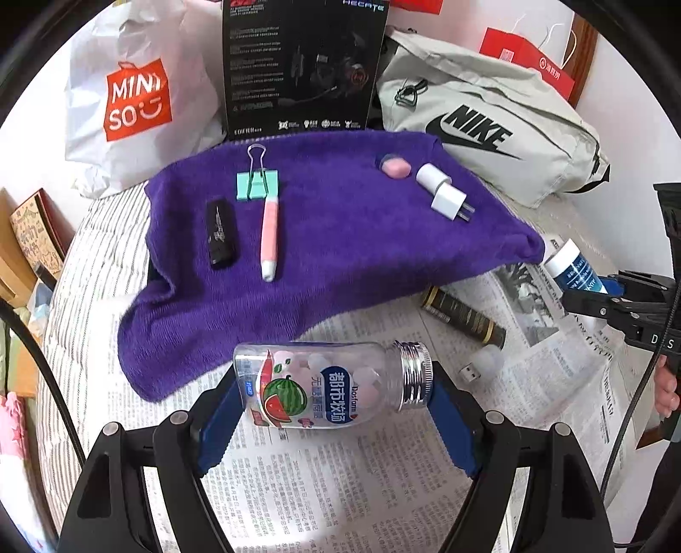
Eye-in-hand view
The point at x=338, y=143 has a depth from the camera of 27.4cm.
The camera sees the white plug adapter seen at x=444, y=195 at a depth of 23.5cm.
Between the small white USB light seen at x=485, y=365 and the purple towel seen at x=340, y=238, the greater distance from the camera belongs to the purple towel.
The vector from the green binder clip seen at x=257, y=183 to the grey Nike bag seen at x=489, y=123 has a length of 31.4cm.
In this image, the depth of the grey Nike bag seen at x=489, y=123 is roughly 25.3cm.
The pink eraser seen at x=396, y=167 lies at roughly 26.8cm from the camera.
